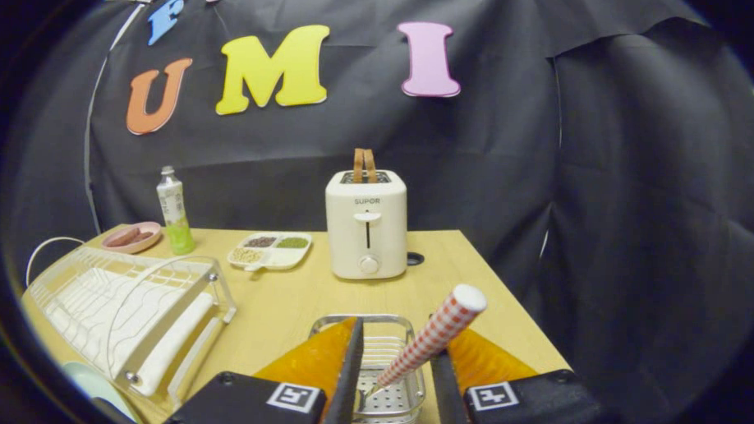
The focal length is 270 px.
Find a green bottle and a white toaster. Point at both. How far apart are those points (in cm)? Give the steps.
Green bottle: at (172, 215), depth ≈ 40.4 cm
White toaster: at (366, 209), depth ≈ 36.8 cm
Offset in the image plane ≈ 43.1 cm
Depth offset = 40.4 − 36.8 = 3.6 cm
Total distance = √(offset in the image plane² + depth offset²) = √(43.1² + 3.6²) = 43.3 cm
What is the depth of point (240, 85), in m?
0.575
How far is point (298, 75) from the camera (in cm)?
59.9
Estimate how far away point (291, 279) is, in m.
0.398
